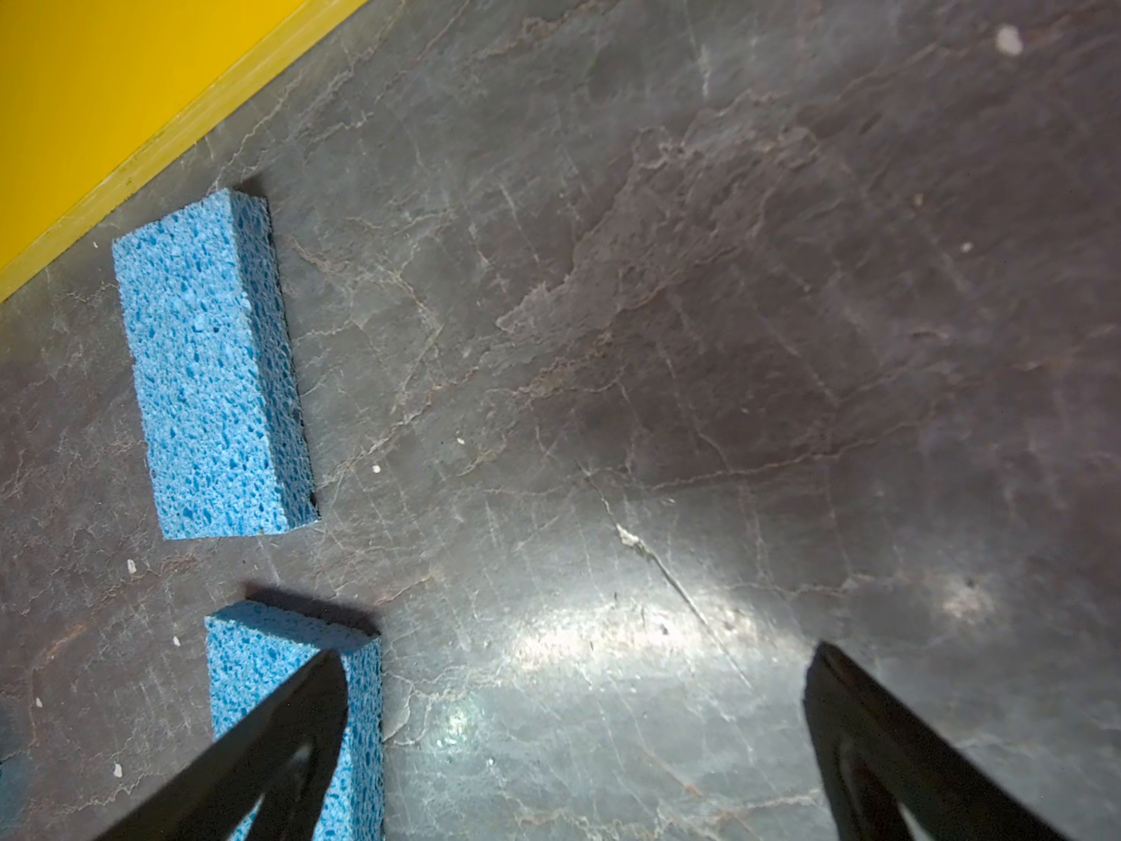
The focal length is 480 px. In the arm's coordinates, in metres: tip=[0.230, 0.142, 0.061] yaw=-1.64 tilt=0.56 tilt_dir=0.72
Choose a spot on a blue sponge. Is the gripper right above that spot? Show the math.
Blue sponge: at (197, 275)
Spot straight below the gripper: (632, 576)
Offset right in the picture ≈ -0.164 m
Offset up in the picture ≈ 0.091 m
Picture right, in the arm's axes = (cos(yaw), sin(yaw)) = (cos(-1.64), sin(-1.64)) = (-0.069, -0.998)
Picture up, in the arm's axes = (-sin(yaw), cos(yaw)) = (0.998, -0.069)
Move = offset right × picture right + offset up × picture up = -0.164 × (-0.069, -0.998) + 0.091 × (0.998, -0.069) = (0.102, 0.157) m
New position = tip + move = (0.230, 0.142) + (0.102, 0.157) = (0.332, 0.299) m
Length of the move = √(0.102² + 0.157²) = 0.187 m
Lined up (within 0.02 m)? 0.187 ≥ 0.02, so no
